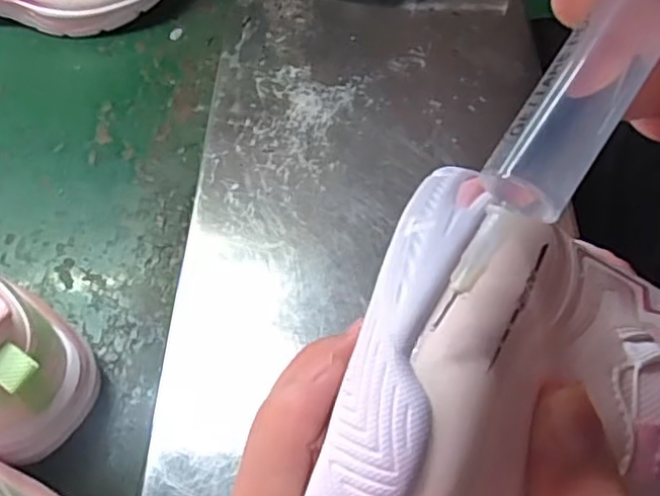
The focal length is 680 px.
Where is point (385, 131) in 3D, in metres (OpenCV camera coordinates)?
(0.037, -0.080, 0.458)

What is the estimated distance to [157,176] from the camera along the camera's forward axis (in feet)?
1.59

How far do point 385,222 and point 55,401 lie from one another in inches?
8.26

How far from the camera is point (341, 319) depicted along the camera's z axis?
38.3cm

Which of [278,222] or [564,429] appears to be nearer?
[564,429]

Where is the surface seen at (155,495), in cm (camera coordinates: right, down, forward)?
(-8.5, 11.9, 33.3)

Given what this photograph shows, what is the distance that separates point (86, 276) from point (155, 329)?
0.208ft

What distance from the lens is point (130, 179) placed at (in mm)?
483

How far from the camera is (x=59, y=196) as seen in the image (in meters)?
0.48

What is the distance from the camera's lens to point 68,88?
53.0 centimetres

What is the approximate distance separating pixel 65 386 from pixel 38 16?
0.35 meters

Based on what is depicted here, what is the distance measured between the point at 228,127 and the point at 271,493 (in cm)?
34.6

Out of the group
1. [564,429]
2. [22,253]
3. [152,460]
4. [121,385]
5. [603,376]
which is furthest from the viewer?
[22,253]

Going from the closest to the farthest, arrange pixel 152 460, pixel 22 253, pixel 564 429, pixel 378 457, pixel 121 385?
pixel 378 457 → pixel 564 429 → pixel 152 460 → pixel 121 385 → pixel 22 253

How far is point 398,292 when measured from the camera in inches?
5.47

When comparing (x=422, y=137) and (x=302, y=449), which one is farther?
(x=422, y=137)

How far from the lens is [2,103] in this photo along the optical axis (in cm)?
52.6

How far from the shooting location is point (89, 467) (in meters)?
0.38

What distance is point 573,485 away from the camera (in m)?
0.15

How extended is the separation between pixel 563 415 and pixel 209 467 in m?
0.23

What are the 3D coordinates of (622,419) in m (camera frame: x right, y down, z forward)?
(0.074, 0.043, 0.178)

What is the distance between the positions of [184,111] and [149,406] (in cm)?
23.4

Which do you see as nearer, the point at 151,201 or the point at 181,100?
the point at 151,201
